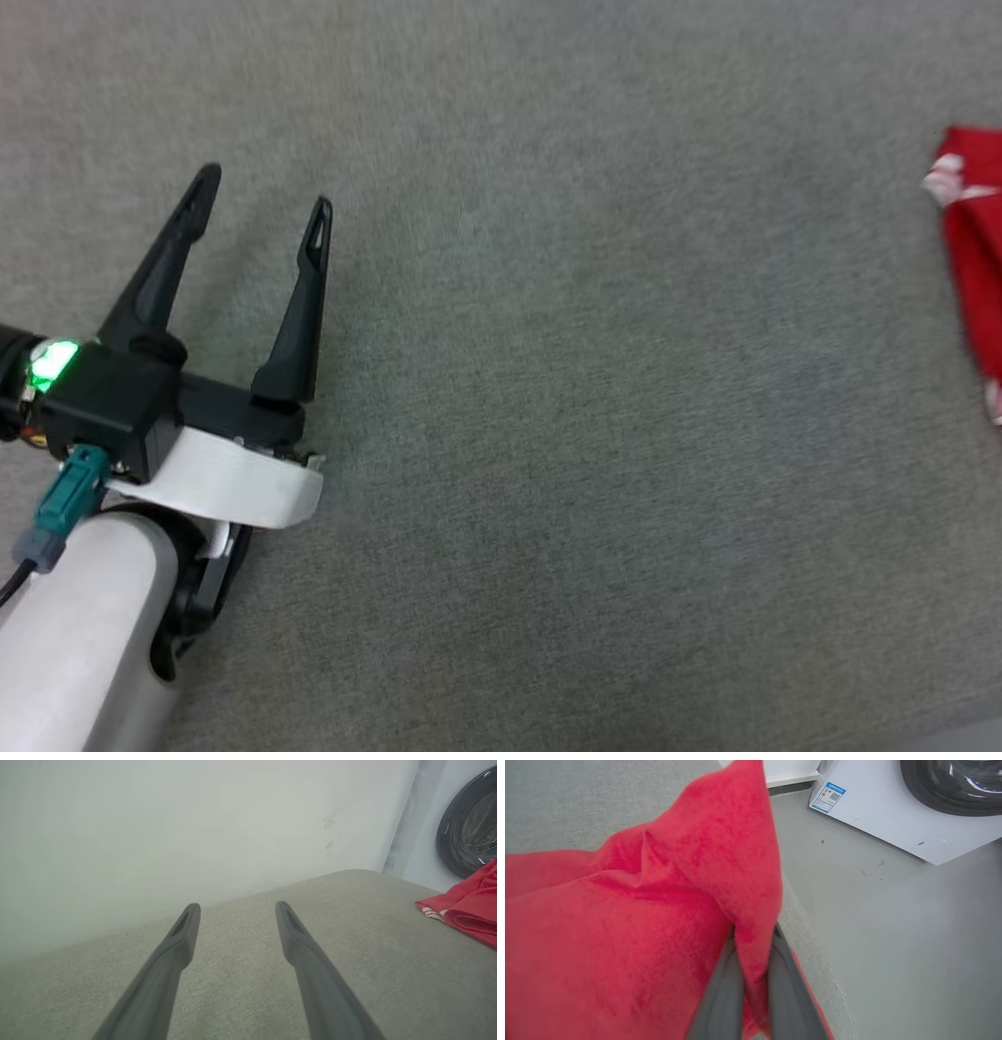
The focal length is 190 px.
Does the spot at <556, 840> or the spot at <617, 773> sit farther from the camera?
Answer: The more distant is the spot at <617, 773>.
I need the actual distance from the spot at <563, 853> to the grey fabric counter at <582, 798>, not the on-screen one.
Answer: Around 7.3 cm, point to point.
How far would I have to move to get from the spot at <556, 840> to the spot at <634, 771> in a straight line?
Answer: I get 11.1 cm.
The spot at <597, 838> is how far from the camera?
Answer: Roughly 16.0 cm from the viewpoint.
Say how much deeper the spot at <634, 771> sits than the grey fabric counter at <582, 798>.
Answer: The gap is 3.2 cm.
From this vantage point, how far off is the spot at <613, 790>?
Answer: Around 18.5 cm.
